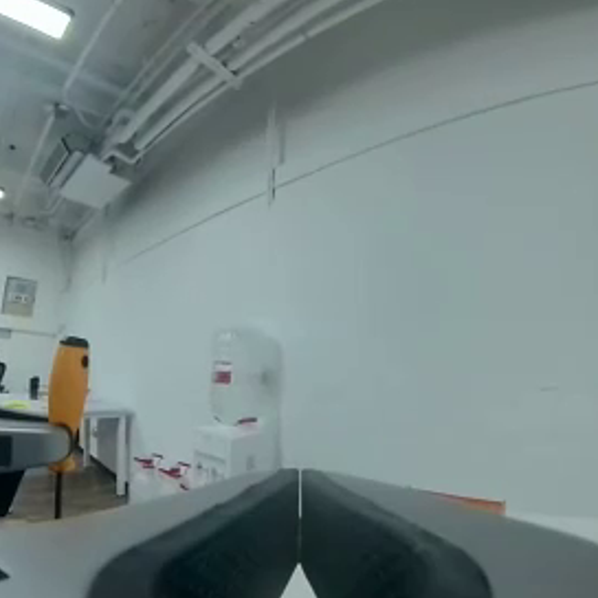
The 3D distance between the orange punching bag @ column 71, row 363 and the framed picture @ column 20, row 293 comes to 5.138 m.
